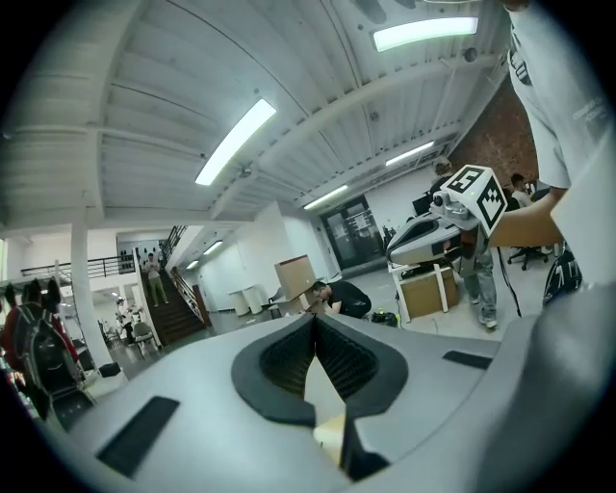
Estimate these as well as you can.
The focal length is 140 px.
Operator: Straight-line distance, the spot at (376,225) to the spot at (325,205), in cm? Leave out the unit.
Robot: 188
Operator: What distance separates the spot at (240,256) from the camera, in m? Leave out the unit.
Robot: 4.22
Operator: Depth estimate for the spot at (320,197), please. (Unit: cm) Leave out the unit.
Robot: 354
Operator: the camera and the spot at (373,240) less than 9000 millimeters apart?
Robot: Yes.
